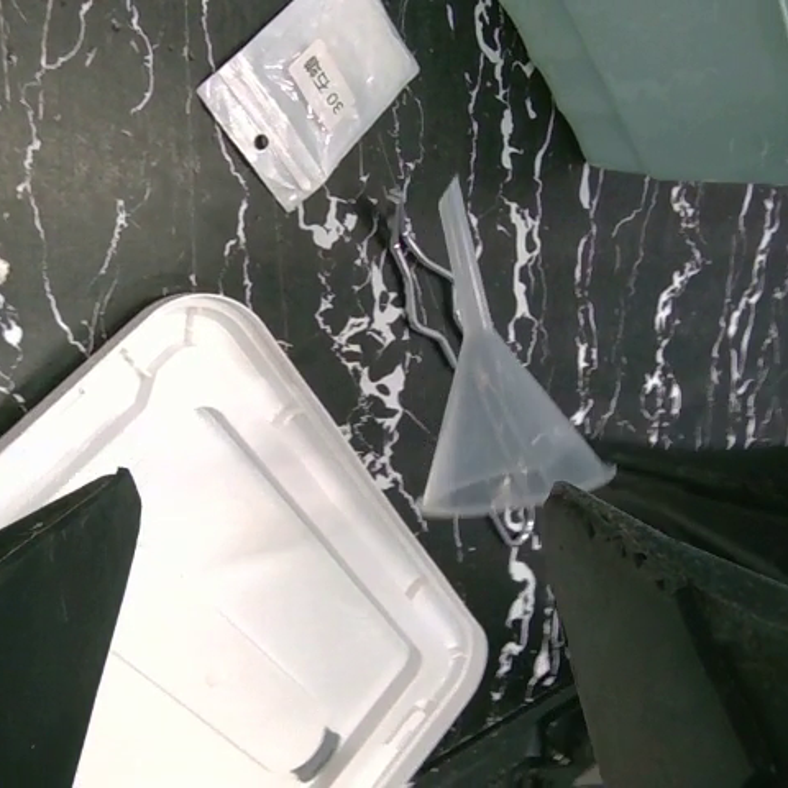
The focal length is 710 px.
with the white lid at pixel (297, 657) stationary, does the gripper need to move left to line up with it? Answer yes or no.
yes

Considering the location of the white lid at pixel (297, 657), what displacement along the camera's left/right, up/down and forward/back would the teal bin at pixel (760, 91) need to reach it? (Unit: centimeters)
left 18.5, down 24.5, forward 6.9

